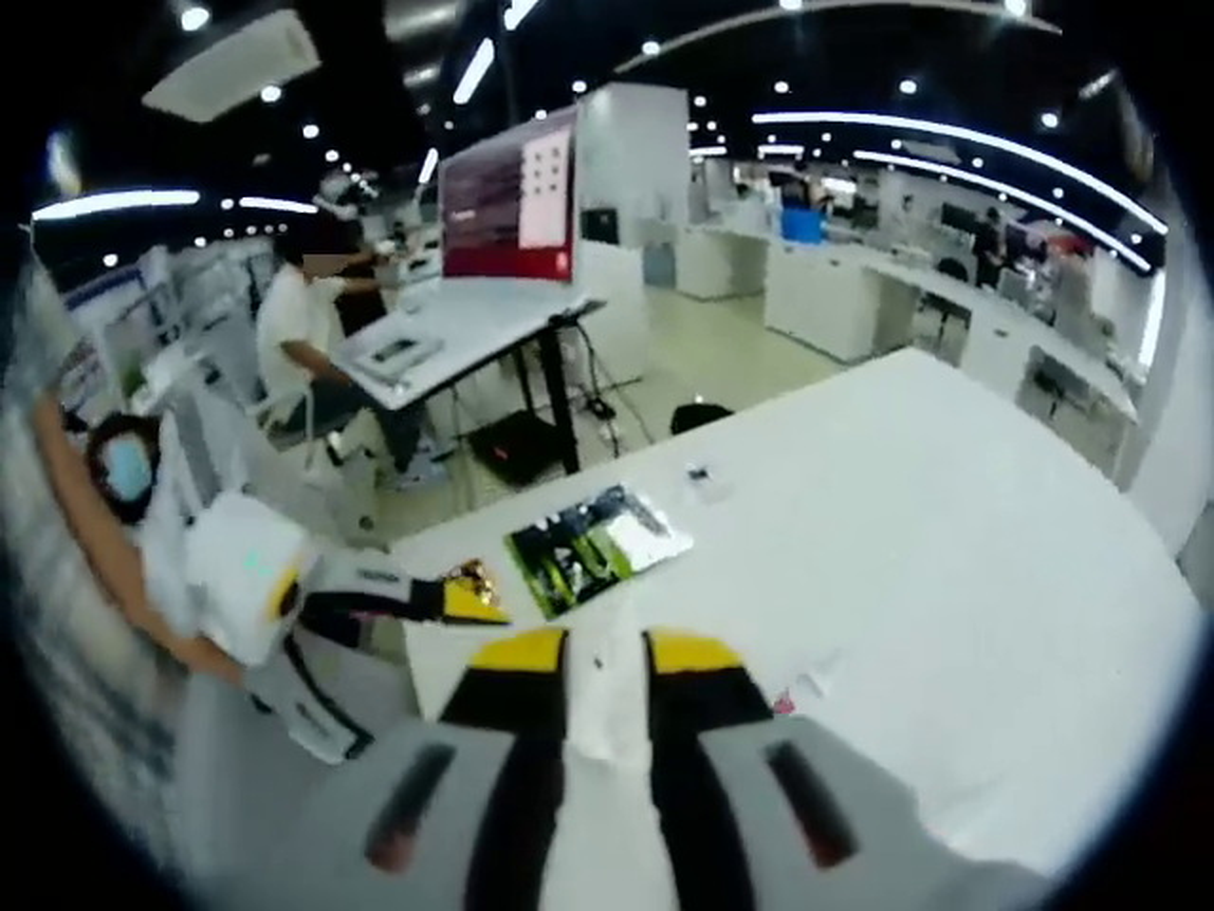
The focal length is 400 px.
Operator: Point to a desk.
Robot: column 427, row 352
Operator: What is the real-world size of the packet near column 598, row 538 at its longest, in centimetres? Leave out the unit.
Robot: 15.1
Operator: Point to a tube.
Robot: column 604, row 699
